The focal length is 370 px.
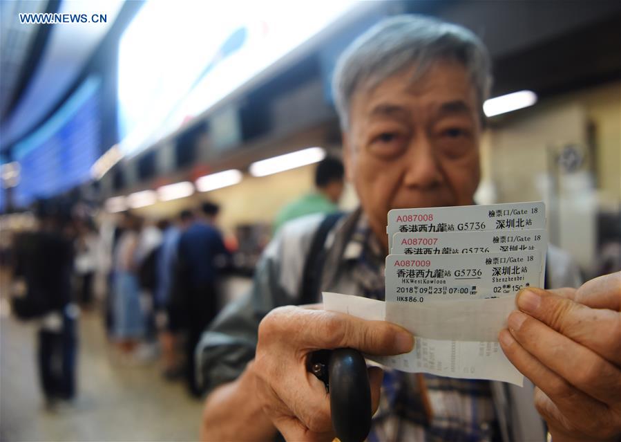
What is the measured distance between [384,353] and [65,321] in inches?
110

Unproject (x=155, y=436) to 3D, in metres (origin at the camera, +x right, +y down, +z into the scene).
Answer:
(-0.37, 0.52, 0.89)

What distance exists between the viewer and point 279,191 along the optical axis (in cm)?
586

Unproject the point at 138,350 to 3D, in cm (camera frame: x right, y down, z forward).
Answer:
(-168, 126, 362)

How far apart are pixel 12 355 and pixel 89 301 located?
4.06m

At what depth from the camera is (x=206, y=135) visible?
3262 mm

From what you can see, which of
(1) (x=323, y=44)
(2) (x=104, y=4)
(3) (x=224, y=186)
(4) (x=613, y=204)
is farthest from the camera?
(3) (x=224, y=186)

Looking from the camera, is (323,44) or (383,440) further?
(323,44)

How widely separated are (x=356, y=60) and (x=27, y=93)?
0.65m

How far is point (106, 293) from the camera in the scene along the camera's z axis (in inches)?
164

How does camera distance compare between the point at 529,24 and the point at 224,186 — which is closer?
the point at 529,24

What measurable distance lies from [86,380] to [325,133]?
2480mm

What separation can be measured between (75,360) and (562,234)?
3.54m

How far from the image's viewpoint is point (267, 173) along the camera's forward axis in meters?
5.68

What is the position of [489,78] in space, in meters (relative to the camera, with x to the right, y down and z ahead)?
(0.33, -0.26, 0.69)

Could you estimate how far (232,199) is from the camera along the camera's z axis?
22.7 feet

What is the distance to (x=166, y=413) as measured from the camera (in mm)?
1314

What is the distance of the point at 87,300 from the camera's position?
4699mm

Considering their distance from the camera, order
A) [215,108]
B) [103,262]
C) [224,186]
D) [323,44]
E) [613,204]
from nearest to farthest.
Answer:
1. [215,108]
2. [323,44]
3. [613,204]
4. [103,262]
5. [224,186]

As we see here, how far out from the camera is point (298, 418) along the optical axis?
434 millimetres

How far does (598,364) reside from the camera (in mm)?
339

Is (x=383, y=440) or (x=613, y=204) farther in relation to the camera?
(x=613, y=204)

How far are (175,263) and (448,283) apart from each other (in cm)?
271
